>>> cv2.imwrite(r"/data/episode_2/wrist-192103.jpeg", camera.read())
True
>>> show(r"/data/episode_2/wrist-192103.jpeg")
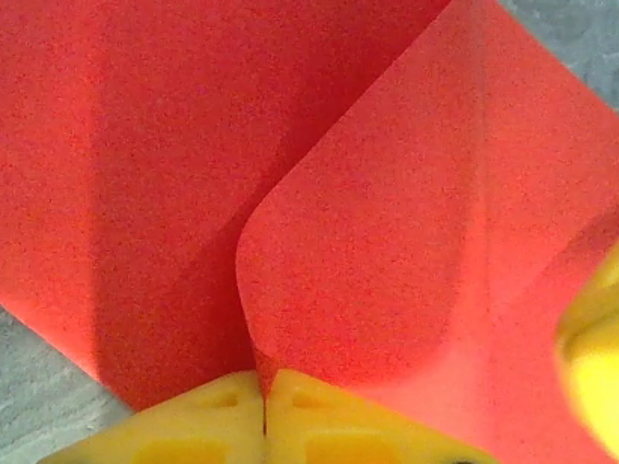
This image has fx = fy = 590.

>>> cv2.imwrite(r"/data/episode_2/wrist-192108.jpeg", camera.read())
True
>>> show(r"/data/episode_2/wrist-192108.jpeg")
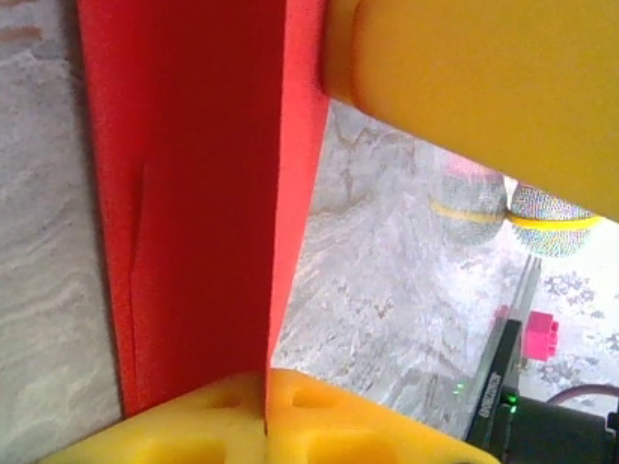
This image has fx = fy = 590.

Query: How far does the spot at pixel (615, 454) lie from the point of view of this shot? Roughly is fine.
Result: 0.36 m
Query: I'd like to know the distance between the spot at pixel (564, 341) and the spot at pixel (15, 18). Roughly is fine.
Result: 0.73 m
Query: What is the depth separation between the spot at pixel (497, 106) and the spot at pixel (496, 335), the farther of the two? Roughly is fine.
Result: 0.35 m
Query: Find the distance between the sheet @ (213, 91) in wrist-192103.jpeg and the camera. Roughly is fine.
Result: 0.09 m
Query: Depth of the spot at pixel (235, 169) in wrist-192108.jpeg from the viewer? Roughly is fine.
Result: 0.07 m
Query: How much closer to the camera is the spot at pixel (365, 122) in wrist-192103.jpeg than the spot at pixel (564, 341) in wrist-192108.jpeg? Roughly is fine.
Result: 0.60 m
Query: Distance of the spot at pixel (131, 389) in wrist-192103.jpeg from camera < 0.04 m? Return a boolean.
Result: false
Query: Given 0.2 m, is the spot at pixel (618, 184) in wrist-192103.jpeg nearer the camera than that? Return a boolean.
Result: true
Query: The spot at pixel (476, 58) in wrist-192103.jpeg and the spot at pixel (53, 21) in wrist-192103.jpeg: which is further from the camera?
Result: the spot at pixel (476, 58) in wrist-192103.jpeg
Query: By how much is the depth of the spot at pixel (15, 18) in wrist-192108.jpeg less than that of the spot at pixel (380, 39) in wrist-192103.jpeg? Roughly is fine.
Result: 0.05 m
